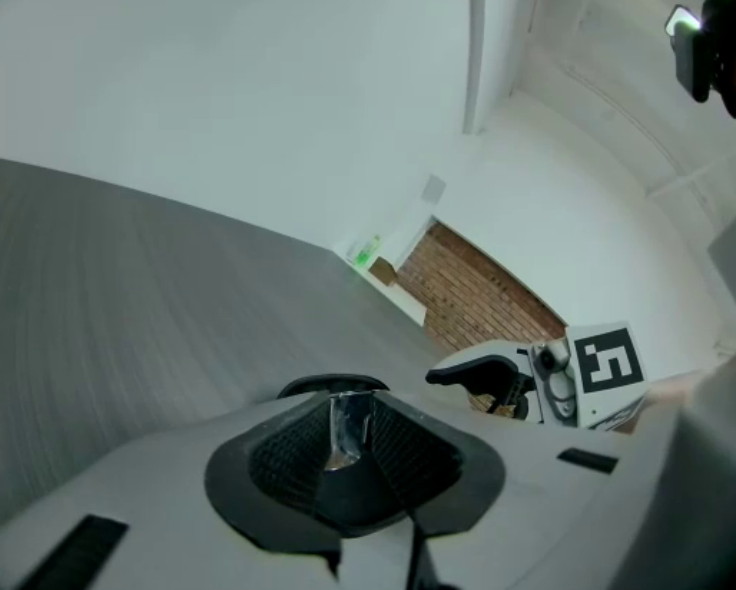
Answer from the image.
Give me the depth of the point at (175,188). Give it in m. 0.320 m
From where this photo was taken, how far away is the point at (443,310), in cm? 201.3 cm
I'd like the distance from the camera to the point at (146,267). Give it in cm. 17.6 cm
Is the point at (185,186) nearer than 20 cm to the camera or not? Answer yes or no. no
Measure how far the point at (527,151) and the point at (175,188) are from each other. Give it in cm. 245.1 cm
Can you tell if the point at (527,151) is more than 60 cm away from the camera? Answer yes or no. yes
